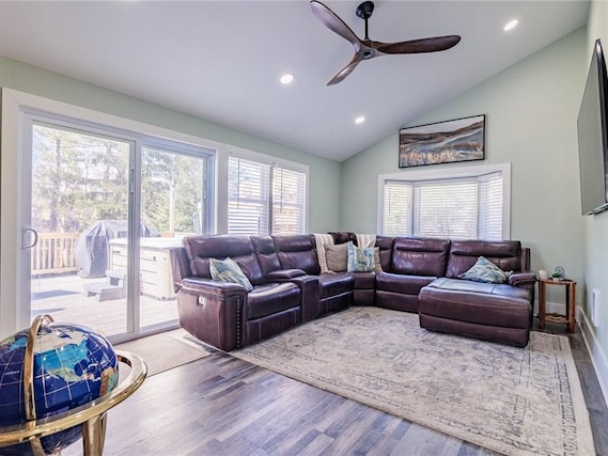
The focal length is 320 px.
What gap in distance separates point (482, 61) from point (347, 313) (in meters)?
3.84

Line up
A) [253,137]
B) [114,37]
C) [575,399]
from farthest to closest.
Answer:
1. [253,137]
2. [114,37]
3. [575,399]

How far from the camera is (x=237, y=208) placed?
14.9 ft

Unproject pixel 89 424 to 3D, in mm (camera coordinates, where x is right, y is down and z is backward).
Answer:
(-512, 469, -784)

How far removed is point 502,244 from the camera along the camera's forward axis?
14.2 feet

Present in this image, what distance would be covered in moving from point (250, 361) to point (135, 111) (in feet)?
9.05

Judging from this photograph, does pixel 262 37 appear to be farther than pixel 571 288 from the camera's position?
No

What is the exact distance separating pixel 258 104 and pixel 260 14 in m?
1.27

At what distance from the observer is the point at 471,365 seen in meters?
2.72

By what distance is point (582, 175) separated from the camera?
3070 millimetres

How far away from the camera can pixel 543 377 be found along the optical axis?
2.50 m

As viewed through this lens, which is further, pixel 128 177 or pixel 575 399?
pixel 128 177

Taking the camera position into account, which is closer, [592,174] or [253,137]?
[592,174]

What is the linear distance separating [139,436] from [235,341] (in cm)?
123

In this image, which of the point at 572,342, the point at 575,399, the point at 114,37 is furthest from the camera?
the point at 572,342

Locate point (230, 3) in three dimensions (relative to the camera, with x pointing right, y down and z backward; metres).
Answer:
(-0.60, -1.83, -2.64)

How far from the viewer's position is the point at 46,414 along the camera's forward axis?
0.71 metres

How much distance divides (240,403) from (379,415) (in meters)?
0.91

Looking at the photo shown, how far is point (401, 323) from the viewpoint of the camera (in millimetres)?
3938

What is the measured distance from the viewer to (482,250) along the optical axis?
176 inches

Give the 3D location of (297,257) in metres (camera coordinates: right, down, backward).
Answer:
(-0.09, 0.44, -4.73)

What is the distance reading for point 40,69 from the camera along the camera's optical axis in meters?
2.75

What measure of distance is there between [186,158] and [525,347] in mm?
4239
